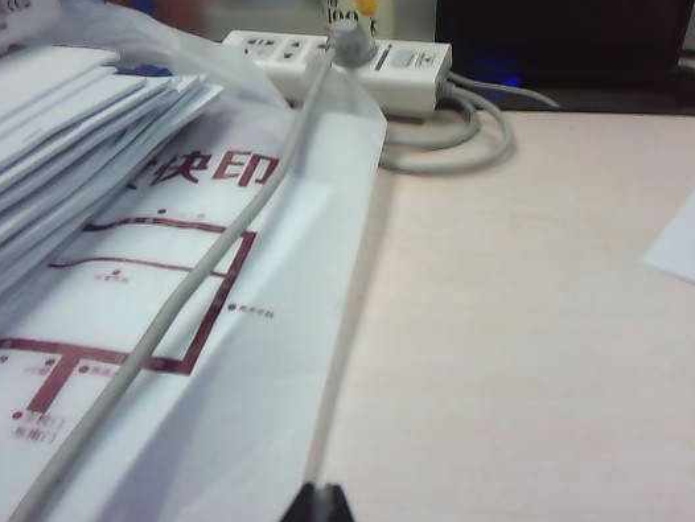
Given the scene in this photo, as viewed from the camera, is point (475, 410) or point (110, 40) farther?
point (110, 40)

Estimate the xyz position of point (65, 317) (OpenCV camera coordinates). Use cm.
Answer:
(-12.2, 2.5, 27.0)

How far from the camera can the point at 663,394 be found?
25.8 centimetres

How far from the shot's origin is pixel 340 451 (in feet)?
0.80

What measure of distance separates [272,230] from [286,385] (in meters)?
0.09

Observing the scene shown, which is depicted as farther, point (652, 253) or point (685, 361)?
point (652, 253)

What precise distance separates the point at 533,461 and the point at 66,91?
0.30 m

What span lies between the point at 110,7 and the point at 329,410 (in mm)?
384

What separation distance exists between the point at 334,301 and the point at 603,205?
0.643 feet

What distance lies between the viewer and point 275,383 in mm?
256

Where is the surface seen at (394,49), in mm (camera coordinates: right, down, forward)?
(37, -167, 471)

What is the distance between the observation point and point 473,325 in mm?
297

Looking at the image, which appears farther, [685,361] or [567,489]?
[685,361]

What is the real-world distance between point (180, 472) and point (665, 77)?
1.738 ft

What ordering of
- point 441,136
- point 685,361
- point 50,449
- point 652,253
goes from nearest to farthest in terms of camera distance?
point 50,449
point 685,361
point 652,253
point 441,136

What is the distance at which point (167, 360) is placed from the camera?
25.1cm

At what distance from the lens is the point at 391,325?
11.79 inches

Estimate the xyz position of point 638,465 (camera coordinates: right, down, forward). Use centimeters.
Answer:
(11.4, 8.1, 23.2)

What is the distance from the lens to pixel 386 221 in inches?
14.65

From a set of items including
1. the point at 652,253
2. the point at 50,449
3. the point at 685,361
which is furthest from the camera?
the point at 652,253

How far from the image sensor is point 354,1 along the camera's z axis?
0.50 meters

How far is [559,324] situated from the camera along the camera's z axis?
0.29m

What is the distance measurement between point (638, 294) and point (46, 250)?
29.6cm
